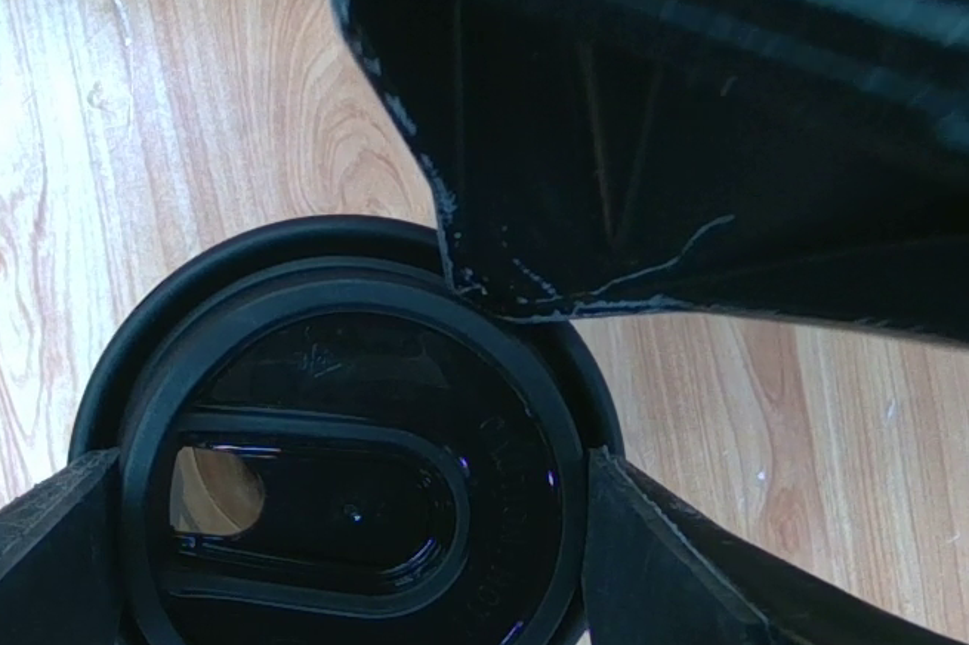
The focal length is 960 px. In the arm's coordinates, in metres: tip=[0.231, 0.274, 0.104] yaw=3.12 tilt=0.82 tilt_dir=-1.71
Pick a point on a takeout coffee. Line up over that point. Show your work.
Takeout coffee: at (351, 509)
Going straight down, the gripper lands at: (343, 480)
Error right in the image ≈ 0.000 m
Error up in the image ≈ -0.004 m
Image right, in the arm's axes = (cos(yaw), sin(yaw)) = (cos(3.12), sin(3.12)) = (-1.000, 0.022)
Image up, in the arm's axes = (-sin(yaw), cos(yaw)) = (-0.022, -1.000)
Move = error right × image right + error up × image up = 0.000 × (-1.000, 0.022) + (-0.004) × (-0.022, -1.000) = (0.000, 0.004) m
Goal = tip + move = (0.231, 0.274) + (0.000, 0.004) = (0.231, 0.278) m
Distance to move = √(0.000² + 0.004²) = 0.004 m
Already lined up (within 0.02 m)? 0.004 < 0.02, so yes
